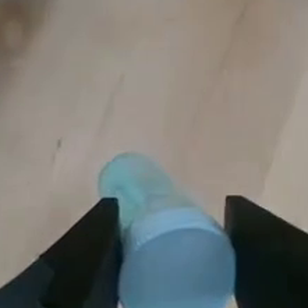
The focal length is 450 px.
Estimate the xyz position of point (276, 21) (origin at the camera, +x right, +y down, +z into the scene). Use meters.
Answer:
(0.071, -0.077, 0.264)

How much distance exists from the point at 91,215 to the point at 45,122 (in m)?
0.135

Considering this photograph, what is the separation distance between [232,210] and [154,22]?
0.538ft

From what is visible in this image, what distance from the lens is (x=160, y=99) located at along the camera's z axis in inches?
9.34

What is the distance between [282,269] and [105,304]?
0.030m

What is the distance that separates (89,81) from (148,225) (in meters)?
0.148

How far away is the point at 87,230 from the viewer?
85mm

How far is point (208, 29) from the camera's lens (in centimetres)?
25.1

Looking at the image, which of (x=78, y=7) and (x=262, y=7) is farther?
(x=262, y=7)

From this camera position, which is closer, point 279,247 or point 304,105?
point 279,247

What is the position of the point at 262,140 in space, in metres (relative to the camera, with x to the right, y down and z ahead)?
(0.059, -0.008, 0.250)

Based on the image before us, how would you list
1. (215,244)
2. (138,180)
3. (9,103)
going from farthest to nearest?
(9,103) → (138,180) → (215,244)

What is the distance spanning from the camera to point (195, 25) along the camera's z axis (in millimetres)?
249

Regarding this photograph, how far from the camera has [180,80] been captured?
24.2 cm

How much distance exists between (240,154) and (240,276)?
15.4 centimetres

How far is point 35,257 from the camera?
0.209 meters

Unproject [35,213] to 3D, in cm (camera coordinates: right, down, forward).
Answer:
(-5.6, 2.8, 21.1)

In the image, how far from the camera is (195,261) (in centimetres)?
9.4

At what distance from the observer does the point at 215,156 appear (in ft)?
0.791

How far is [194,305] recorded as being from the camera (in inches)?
3.80

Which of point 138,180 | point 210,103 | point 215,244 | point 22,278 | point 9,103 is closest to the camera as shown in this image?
point 22,278

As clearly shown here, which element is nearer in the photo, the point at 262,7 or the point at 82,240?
the point at 82,240
